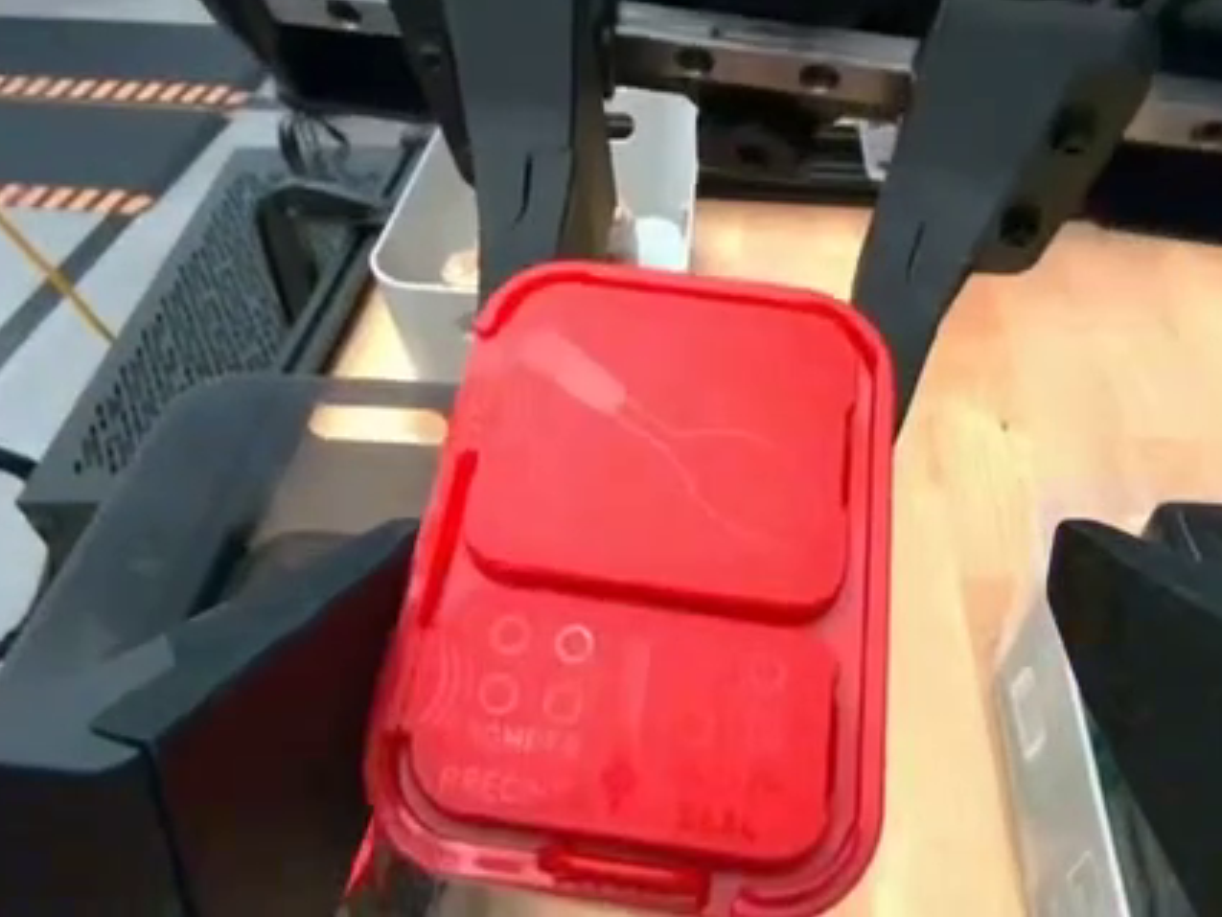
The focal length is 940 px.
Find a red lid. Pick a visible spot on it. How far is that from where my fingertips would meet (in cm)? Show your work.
Where the fingertips would meet: at (743, 574), depth ≈ 11.0 cm
Red lid: at (651, 576), depth ≈ 8.6 cm
Forward = object depth - fingertip depth = 8.6 - 11.0 = -2.4 cm
Right of the fingertips ≈ -1.1 cm
Down from the fingertips ≈ -0.4 cm
Distance = √(forward² + right² + down²) = √((-2.4)² + (-1.1)² + (-0.4)²) = 2.7 cm
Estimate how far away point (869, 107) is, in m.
0.155
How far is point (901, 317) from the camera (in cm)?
12.4
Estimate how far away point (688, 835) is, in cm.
7.8
